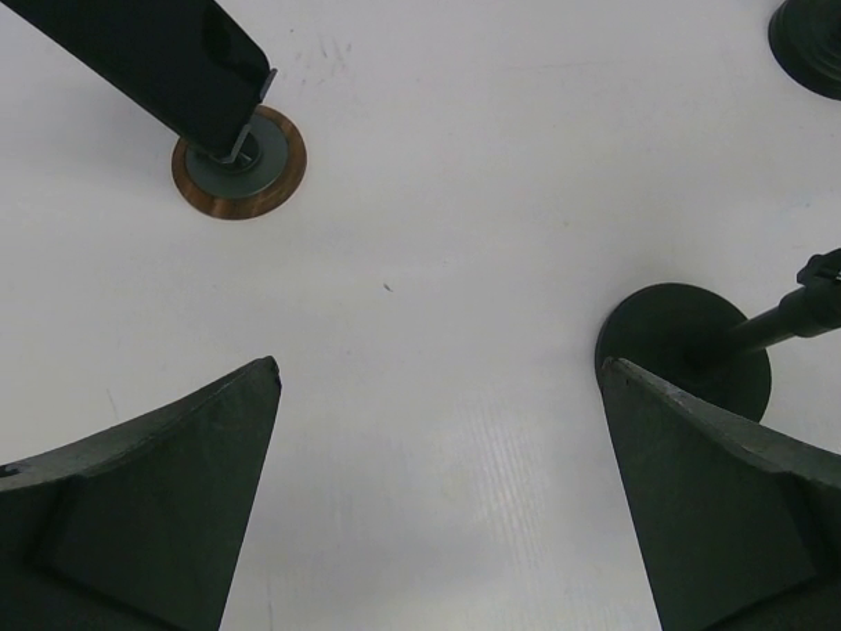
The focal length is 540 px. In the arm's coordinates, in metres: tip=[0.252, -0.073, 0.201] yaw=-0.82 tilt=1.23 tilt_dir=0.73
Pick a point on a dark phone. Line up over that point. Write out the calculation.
Dark phone: at (132, 29)
Going straight down, the gripper lands at: (429, 443)
Offset right in the image ≈ -0.152 m
Offset up in the image ≈ 0.186 m
Image right, in the arm's axes = (cos(yaw), sin(yaw)) = (cos(-0.82), sin(-0.82)) = (0.682, -0.731)
Image up, in the arm's axes = (-sin(yaw), cos(yaw)) = (0.731, 0.682)
Move = offset right × image right + offset up × image up = -0.152 × (0.682, -0.731) + 0.186 × (0.731, 0.682) = (0.032, 0.238) m
Goal = tip + move = (0.252, -0.073) + (0.032, 0.238) = (0.284, 0.165) m
Length of the move = √(0.032² + 0.238²) = 0.240 m
Lined up before the move (within 0.02 m)? 0.240 ≥ 0.02, so no
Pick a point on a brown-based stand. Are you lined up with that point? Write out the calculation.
Brown-based stand: at (238, 173)
Going straight down, the gripper lands at: (429, 443)
Offset right in the image ≈ -0.135 m
Offset up in the image ≈ 0.179 m
Image right, in the arm's axes = (cos(yaw), sin(yaw)) = (cos(-0.82), sin(-0.82)) = (0.682, -0.731)
Image up, in the arm's axes = (-sin(yaw), cos(yaw)) = (0.731, 0.682)
Move = offset right × image right + offset up × image up = -0.135 × (0.682, -0.731) + 0.179 × (0.731, 0.682) = (0.039, 0.221) m
Goal = tip + move = (0.252, -0.073) + (0.039, 0.221) = (0.291, 0.148) m
Length of the move = √(0.039² + 0.221²) = 0.224 m
Lined up (within 0.02 m)? 0.224 ≥ 0.02, so no
